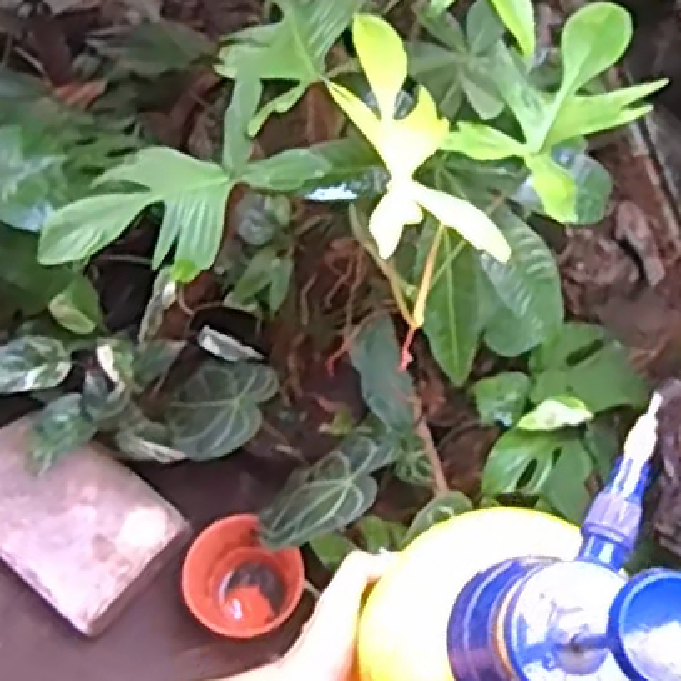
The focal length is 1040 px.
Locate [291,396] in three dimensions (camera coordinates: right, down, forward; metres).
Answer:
(-0.069, 0.079, 1.440)

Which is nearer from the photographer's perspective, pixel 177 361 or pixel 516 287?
pixel 516 287

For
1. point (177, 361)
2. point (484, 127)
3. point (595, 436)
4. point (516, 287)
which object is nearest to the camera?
point (484, 127)

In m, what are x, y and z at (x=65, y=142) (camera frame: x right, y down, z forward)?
(-0.281, -0.201, 1.068)

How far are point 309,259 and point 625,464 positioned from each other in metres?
0.82

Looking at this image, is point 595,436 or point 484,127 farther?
point 595,436

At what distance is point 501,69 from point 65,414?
719 millimetres

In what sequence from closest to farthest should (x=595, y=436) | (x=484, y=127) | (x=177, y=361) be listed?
(x=484, y=127) < (x=595, y=436) < (x=177, y=361)

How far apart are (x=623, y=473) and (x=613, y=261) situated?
2394 mm

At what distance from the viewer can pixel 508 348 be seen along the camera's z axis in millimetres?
1311

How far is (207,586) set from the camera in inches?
56.63

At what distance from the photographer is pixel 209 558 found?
1.44m

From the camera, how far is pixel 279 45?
926 mm

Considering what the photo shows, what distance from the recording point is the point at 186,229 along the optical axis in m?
0.86

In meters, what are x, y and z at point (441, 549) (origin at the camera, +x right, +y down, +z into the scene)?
(0.049, 0.101, 0.498)

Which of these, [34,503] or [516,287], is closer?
[516,287]

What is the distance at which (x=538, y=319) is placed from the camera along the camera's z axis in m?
0.96

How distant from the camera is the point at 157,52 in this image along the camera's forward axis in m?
1.44

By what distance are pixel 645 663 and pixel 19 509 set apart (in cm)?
126.6

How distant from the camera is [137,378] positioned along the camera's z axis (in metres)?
1.29

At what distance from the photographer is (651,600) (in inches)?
11.30

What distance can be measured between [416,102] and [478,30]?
14.1cm

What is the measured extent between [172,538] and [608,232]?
5.469ft
